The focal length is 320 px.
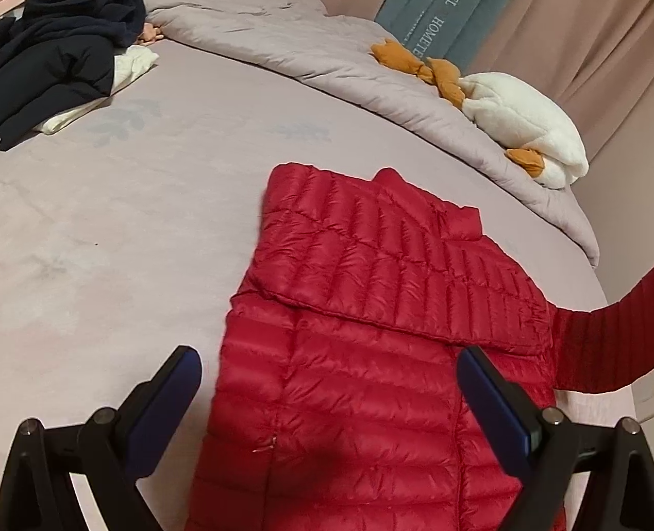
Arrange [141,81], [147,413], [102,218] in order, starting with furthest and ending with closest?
[141,81], [102,218], [147,413]

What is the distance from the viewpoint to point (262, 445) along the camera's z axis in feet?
0.631

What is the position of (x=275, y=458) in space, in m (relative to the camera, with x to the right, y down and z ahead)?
(-0.037, 0.135, 0.189)

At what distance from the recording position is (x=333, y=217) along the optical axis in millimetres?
310

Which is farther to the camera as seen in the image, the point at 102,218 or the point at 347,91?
the point at 347,91

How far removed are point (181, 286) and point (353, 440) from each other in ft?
0.625

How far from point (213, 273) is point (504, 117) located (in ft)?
2.668

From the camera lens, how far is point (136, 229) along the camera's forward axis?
0.268m

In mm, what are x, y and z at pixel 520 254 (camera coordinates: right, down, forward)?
(379, -21, 537)

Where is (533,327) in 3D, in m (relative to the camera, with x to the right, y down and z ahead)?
(0.276, 0.084, 0.352)

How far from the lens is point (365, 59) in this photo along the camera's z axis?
71.8cm

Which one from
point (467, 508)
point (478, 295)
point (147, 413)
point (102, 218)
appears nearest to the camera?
point (147, 413)

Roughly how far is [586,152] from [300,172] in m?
1.625

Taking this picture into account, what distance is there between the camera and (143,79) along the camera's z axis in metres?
0.415

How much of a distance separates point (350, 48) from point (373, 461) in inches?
36.08

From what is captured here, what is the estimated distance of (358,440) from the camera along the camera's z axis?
0.214 metres

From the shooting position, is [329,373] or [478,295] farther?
[478,295]

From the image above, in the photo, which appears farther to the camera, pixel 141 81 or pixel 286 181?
pixel 141 81

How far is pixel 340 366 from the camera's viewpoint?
0.247 metres

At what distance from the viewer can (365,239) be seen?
31.7 centimetres

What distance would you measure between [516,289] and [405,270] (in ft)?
0.622

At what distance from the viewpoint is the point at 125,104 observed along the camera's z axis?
1.193 ft

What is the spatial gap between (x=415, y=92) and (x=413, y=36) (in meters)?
0.695
